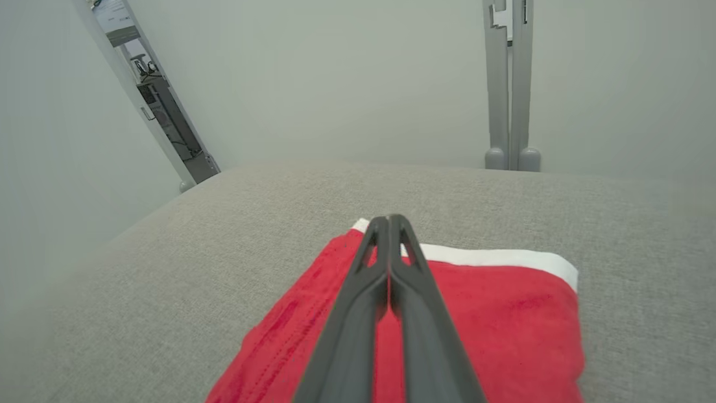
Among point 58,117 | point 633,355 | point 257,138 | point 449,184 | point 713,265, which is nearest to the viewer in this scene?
point 633,355

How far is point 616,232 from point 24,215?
994 mm

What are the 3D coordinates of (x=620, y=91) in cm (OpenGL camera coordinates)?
(42.4, 17.8, -48.2)

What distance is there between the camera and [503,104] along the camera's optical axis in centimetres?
59.1

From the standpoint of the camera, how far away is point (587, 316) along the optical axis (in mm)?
180

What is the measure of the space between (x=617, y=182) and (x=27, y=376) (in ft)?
1.87

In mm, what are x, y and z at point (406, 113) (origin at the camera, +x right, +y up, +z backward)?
(109, 195, -701)

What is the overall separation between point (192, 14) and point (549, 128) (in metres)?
0.90

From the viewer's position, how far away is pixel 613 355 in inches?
6.26

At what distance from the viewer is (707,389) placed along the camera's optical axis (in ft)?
0.44

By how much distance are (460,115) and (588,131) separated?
9.12 inches

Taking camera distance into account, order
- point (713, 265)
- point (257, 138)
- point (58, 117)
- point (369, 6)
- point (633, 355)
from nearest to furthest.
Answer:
point (633, 355) → point (713, 265) → point (369, 6) → point (58, 117) → point (257, 138)

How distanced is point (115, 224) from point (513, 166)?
0.94 m

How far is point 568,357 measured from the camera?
0.14 meters

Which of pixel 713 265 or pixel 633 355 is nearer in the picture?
pixel 633 355

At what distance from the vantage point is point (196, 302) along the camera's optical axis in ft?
0.94

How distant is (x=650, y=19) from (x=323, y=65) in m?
0.59

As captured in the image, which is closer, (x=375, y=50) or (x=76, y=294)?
(x=76, y=294)

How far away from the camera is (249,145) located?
3.380 feet

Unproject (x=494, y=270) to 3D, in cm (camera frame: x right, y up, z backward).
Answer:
(7.7, -3.9, -17.8)

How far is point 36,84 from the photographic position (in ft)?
2.18

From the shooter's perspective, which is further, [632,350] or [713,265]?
[713,265]

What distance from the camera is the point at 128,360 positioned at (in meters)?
0.26
